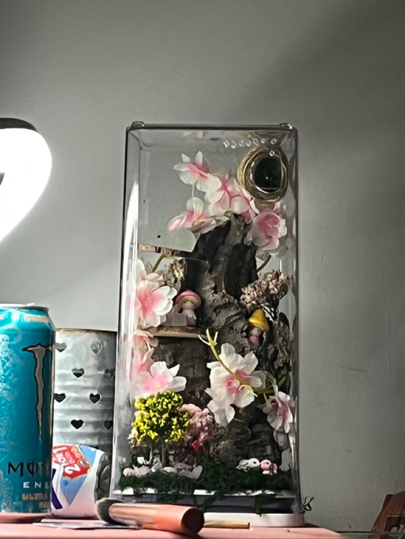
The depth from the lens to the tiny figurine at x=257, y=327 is 95.3 cm.
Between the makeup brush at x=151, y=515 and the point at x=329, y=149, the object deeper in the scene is the point at x=329, y=149.
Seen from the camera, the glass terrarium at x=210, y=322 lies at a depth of 95.2 cm.
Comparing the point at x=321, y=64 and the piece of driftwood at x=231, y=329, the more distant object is the point at x=321, y=64.
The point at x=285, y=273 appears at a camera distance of 97.6 cm.
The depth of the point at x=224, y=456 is 93.5 cm.
